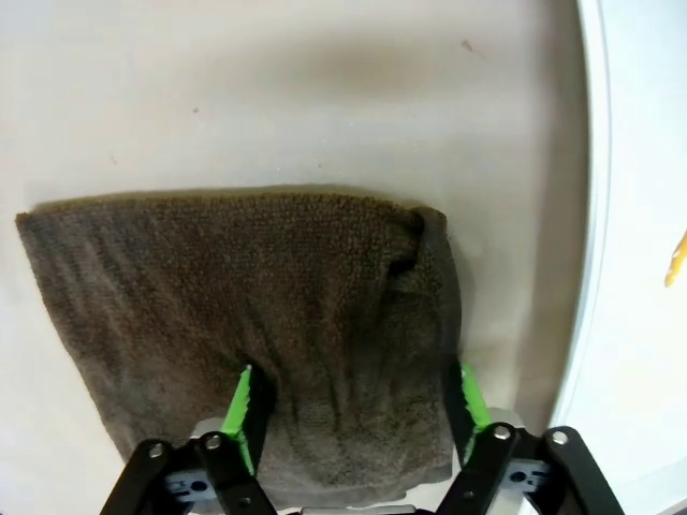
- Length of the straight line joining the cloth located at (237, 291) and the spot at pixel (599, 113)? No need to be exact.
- approx 138mm
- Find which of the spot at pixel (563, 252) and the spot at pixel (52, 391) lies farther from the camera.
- The spot at pixel (52, 391) is farther.
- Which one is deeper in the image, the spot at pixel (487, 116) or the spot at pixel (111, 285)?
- That would be the spot at pixel (111, 285).
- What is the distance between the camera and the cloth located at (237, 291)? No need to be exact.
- 130mm from the camera.
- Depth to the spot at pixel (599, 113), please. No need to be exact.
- The camera is 103mm from the spot at pixel (599, 113).
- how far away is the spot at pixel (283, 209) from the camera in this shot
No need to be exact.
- It's about 119mm away.
